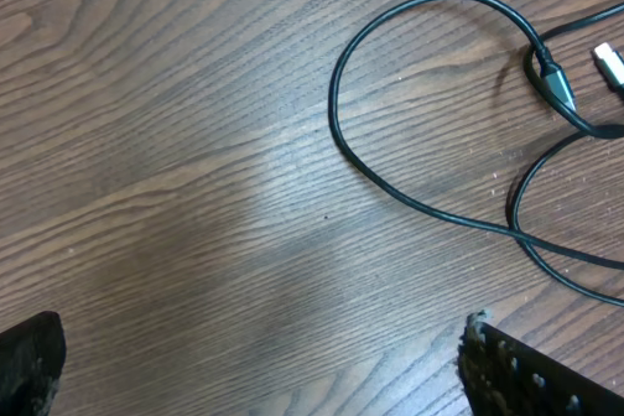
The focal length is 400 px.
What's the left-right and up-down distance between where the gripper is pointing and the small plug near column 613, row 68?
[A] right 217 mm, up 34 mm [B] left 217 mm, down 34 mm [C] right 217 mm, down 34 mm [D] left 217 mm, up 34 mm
A
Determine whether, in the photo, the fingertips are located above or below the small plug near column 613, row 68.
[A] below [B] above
A
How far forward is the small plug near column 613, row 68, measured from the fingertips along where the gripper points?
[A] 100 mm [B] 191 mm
B
